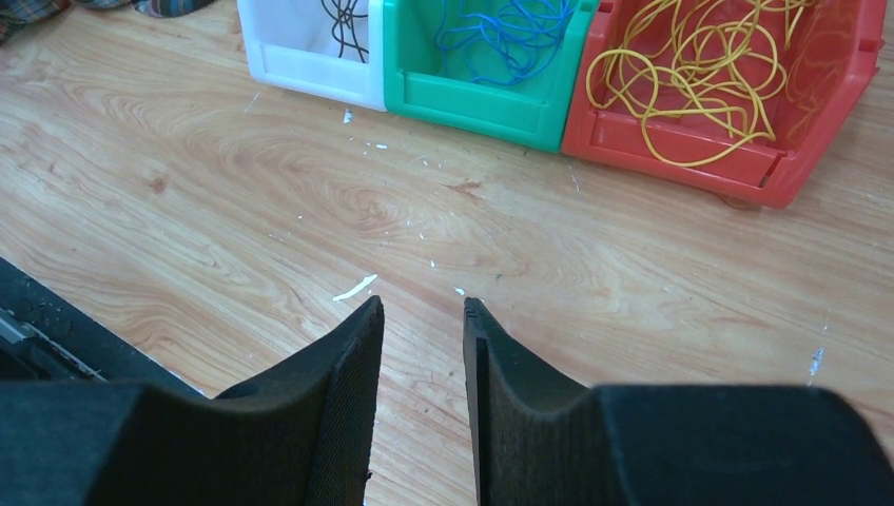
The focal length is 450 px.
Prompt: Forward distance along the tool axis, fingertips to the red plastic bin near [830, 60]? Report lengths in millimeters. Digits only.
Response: 126

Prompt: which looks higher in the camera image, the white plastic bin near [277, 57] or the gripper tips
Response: The white plastic bin near [277, 57].

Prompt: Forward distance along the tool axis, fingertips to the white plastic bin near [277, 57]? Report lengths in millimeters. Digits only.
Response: 238

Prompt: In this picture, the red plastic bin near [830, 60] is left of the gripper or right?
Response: right

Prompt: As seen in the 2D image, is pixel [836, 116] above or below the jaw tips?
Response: Above.

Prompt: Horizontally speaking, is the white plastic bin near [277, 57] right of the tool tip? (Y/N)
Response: N.

